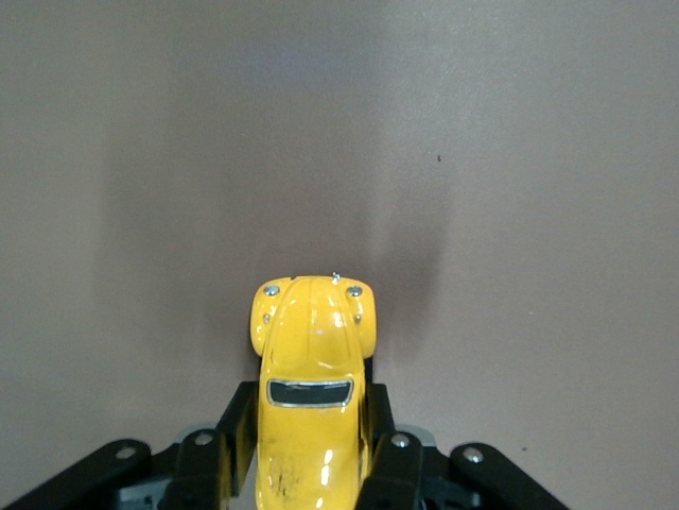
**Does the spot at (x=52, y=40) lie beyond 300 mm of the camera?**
nope

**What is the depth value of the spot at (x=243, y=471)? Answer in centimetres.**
about 13.2 cm

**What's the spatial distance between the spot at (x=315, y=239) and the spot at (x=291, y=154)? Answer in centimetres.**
about 3.5 cm

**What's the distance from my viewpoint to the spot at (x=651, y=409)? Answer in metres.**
about 0.169 m

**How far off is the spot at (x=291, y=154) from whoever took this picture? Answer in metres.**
about 0.163 m

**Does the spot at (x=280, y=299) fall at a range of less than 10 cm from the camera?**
nope

